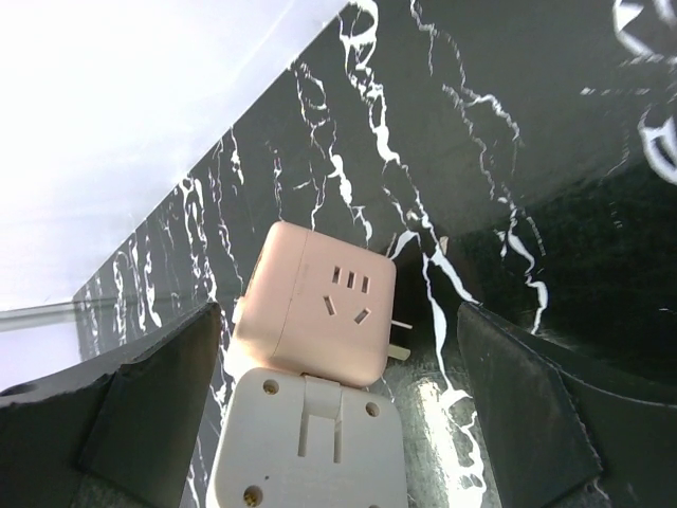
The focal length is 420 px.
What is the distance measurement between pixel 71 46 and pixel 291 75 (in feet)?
0.372

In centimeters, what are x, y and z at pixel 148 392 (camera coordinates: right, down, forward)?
(-4.5, 3.1, 9.5)

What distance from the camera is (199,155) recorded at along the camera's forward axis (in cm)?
33.8

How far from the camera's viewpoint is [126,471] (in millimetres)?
86

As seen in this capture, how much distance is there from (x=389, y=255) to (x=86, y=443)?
0.504 ft

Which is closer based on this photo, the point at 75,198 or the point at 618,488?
the point at 618,488

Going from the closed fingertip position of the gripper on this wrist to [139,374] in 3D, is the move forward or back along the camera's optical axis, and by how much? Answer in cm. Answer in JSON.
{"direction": "back", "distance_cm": 5.8}

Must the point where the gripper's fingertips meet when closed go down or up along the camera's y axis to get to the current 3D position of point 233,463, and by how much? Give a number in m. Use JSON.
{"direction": "down", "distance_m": 0.043}

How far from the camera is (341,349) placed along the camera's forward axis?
154 mm

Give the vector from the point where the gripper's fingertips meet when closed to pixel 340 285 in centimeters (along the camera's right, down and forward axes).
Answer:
(0.1, -0.9, 1.7)

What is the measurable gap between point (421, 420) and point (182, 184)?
11.32 inches

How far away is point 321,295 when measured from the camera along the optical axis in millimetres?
161

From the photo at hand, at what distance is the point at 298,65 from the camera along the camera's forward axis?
24.5cm

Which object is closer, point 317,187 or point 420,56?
point 420,56

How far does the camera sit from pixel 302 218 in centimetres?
25.2

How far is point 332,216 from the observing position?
0.233m

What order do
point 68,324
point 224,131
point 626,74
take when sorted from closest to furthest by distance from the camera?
point 626,74, point 224,131, point 68,324

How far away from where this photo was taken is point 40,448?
62 millimetres

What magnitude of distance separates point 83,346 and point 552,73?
30.60 inches

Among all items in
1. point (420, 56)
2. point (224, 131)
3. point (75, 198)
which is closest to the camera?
point (420, 56)

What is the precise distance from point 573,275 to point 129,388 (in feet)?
0.465

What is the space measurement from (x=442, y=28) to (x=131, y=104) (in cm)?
18.9

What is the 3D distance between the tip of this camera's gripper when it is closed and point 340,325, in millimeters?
11

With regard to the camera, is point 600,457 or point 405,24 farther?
point 405,24

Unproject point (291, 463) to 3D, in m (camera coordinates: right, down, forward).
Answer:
(-0.016, 0.064, 0.130)

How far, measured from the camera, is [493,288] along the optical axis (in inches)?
6.60

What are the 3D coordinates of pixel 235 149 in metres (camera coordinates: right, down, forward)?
(-0.078, -0.079, 0.301)
